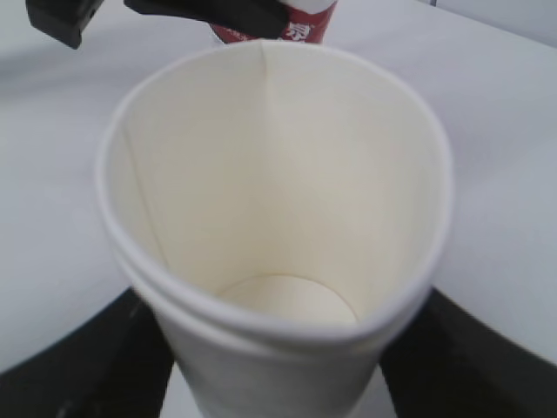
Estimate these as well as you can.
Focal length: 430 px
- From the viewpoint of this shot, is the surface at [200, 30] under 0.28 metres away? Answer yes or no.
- no
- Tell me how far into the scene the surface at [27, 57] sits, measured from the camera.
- 0.419 metres
